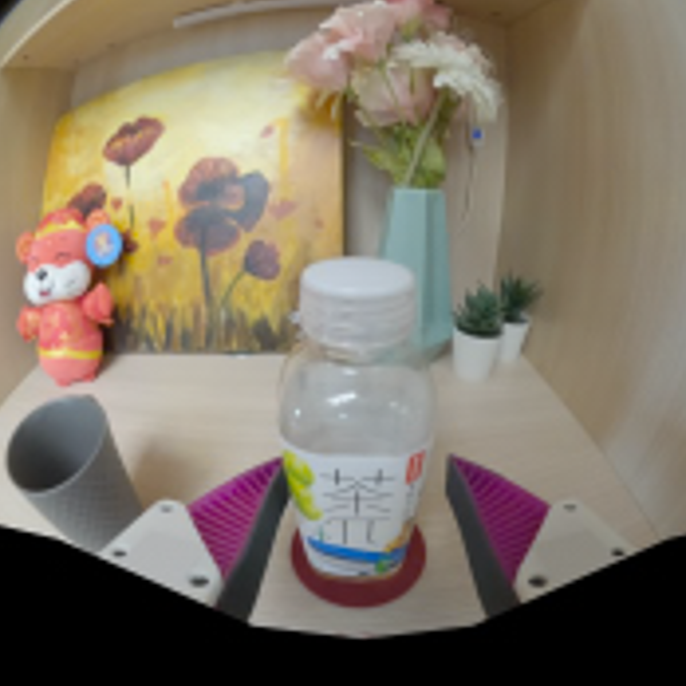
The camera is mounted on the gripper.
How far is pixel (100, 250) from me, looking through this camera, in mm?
Roughly 334 mm.

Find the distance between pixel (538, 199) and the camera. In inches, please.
Depth: 13.8 in.

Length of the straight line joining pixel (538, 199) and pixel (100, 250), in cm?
Looks like 54.7 cm.

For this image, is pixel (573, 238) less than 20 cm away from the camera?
no

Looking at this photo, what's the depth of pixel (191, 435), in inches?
Roughly 11.7 in from the viewpoint.

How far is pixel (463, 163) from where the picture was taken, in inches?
It's about 16.8 in away.

